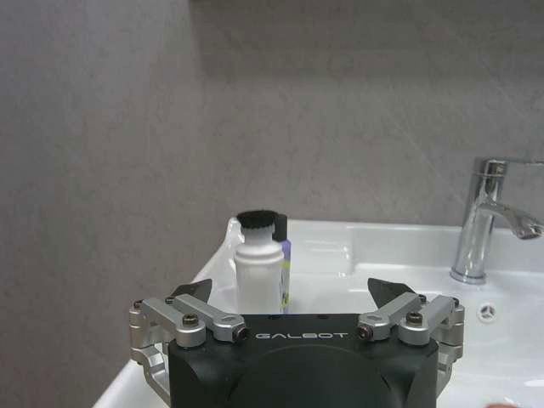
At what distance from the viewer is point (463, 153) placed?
21.47 inches

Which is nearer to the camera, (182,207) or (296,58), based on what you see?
(296,58)

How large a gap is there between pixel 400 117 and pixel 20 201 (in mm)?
694

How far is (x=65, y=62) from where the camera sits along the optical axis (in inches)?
22.06

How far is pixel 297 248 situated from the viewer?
547 millimetres

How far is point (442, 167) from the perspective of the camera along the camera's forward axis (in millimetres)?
552

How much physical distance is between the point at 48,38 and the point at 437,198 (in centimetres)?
71.0

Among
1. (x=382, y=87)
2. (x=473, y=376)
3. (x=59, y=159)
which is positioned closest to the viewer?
(x=473, y=376)

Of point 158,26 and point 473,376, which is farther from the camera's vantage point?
point 158,26

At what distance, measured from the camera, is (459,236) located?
0.546m

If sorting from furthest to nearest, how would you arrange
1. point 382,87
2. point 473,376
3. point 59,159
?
point 59,159 > point 382,87 > point 473,376

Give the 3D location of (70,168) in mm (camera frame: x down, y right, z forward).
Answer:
(-72, -367, 595)

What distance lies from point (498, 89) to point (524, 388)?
17.13 inches

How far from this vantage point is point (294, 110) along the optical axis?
1.808ft

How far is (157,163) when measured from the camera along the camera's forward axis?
584mm

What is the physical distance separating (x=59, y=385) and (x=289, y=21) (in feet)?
2.736

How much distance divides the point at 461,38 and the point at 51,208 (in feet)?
2.488

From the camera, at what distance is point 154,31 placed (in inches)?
21.35

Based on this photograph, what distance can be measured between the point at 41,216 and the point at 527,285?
2.725 feet

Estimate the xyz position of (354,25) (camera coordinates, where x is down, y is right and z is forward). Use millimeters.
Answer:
(-289, 126, 520)

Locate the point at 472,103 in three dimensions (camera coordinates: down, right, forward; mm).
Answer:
(-169, 318, 530)

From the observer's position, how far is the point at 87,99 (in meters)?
0.570
